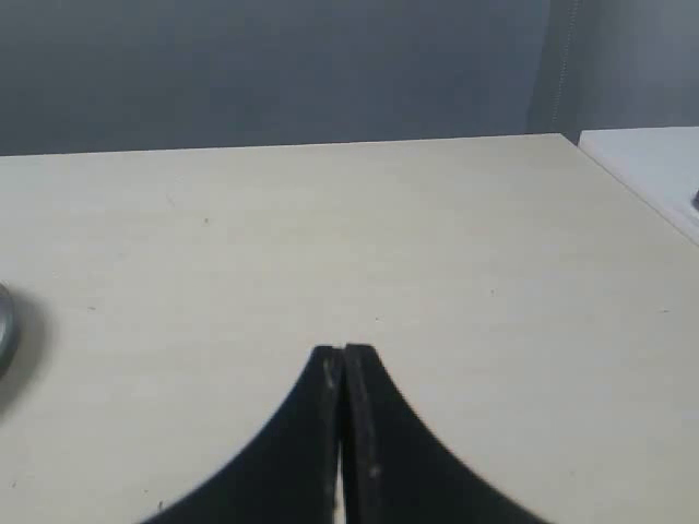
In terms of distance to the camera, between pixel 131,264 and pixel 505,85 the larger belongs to pixel 505,85.
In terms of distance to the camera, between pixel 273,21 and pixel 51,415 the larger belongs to pixel 273,21.
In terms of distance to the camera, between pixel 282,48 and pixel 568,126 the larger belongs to pixel 568,126.
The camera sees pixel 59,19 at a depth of 29.4 inches.
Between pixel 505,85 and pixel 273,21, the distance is 16.1 inches.
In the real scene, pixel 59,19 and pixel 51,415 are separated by 24.6 inches, point to point.
